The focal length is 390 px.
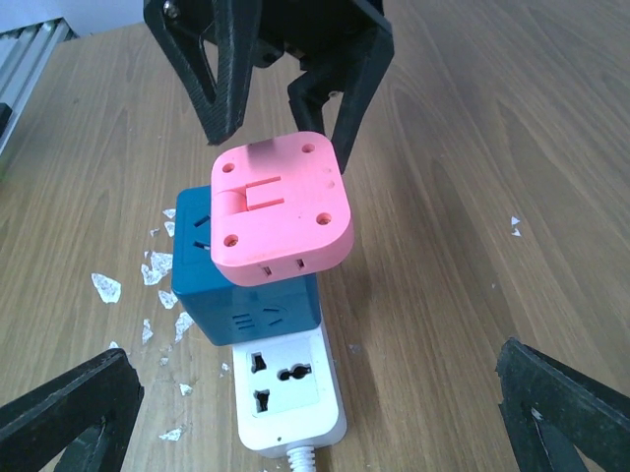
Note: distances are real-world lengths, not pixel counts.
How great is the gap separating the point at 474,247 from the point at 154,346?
0.712 ft

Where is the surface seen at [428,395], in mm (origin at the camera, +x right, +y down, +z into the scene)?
(60, 84, 204)

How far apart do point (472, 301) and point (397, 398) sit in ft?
0.24

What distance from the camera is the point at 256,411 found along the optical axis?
0.602 ft

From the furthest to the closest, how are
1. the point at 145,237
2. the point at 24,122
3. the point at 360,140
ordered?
the point at 24,122, the point at 360,140, the point at 145,237

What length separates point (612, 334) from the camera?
0.675 ft

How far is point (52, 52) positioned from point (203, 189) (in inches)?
20.31

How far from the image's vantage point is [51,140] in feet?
1.32

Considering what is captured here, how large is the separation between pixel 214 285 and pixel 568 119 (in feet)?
0.99

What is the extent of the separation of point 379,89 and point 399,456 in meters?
0.30

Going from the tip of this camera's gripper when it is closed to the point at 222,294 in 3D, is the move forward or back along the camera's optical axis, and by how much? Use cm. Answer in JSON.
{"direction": "forward", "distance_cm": 6.1}

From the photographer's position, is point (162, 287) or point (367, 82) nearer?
point (367, 82)

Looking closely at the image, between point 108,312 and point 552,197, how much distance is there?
31.7 cm

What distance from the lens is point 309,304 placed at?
177mm

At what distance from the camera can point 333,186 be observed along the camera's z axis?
0.15 m

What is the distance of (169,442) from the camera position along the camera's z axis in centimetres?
21.1

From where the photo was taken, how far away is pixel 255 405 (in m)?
0.18

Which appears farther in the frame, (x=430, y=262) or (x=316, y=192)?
(x=430, y=262)

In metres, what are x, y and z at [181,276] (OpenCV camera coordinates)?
(-0.055, 0.016, 0.158)

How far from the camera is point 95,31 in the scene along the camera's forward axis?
1.937 feet

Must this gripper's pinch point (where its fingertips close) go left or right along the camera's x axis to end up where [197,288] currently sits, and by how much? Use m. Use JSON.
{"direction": "left", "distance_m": 0.048}

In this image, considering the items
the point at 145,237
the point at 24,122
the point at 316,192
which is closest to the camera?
the point at 316,192

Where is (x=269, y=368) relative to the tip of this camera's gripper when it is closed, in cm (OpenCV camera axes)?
(-2.4, 3.3, 9.9)

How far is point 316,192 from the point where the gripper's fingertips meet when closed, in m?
0.08

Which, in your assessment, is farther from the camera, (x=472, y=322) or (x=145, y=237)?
(x=145, y=237)

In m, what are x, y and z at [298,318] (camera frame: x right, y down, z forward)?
(-0.009, 0.039, 0.186)

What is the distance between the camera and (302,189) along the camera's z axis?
0.15 meters
